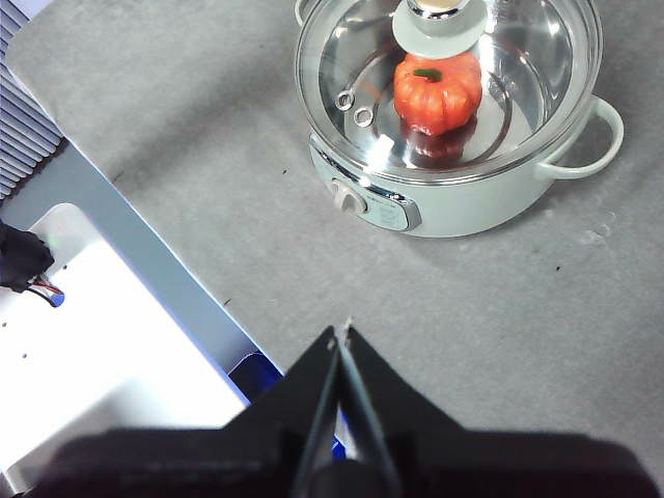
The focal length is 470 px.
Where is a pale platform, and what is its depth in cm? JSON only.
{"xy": [94, 343], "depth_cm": 50.4}
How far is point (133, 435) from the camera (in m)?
0.057
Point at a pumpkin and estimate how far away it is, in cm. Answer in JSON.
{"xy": [438, 92], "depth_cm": 40.0}
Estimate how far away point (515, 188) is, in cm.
37.1
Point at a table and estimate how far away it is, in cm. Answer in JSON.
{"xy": [519, 332], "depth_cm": 42.7}
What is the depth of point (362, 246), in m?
0.483
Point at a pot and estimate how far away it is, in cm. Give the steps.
Location: (467, 198)
Opposite edges: (307, 119), (620, 119)
Size in pixels = 620 - 307 = 313 px
Actual size: about 23.9 cm
Depth = focal length * actual size / size in pixels = 470 * 23.9 / 313 = 35.9 cm
